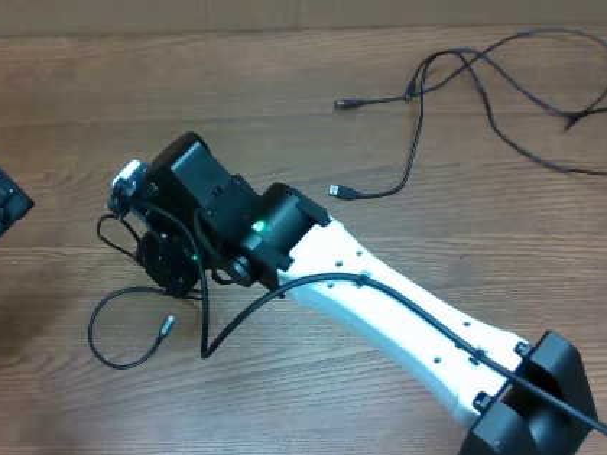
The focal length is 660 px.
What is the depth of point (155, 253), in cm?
65.8
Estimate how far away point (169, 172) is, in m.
0.561
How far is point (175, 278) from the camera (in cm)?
66.8
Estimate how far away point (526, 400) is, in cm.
48.2
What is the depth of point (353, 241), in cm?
50.4
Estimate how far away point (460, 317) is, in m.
0.459
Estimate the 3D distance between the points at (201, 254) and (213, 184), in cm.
9.0
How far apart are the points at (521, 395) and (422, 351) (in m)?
0.098
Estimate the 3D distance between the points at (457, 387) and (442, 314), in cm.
5.3
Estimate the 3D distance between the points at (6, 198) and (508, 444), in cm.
47.5
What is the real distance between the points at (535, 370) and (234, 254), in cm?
23.8
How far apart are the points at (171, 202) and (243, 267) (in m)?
0.106
